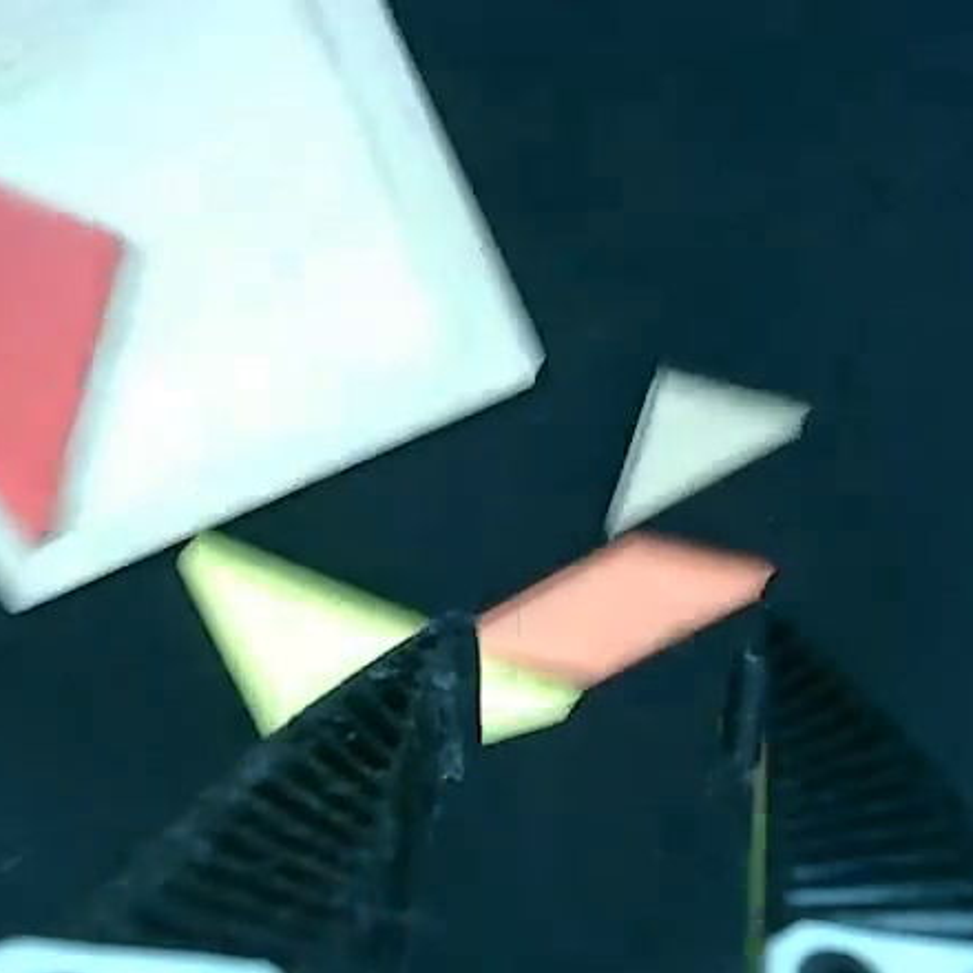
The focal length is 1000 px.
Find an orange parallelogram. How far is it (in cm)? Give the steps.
Position in the image: (620, 604)
Opposite edges: (507, 661), (727, 551)
Apparent size = √((727 - 507)² + (661 - 551)²) = 246 px
Actual size ≈ 6.1 cm
Depth = focal length × actual size / apparent size = 1000 × 6.1 / 246 = 24.8 cm
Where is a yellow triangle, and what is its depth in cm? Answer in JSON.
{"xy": [312, 631], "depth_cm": 23.2}
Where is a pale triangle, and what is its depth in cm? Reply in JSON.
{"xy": [697, 438], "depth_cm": 23.5}
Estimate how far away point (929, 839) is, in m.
0.09
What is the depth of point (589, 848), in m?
0.28
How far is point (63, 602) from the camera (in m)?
0.22
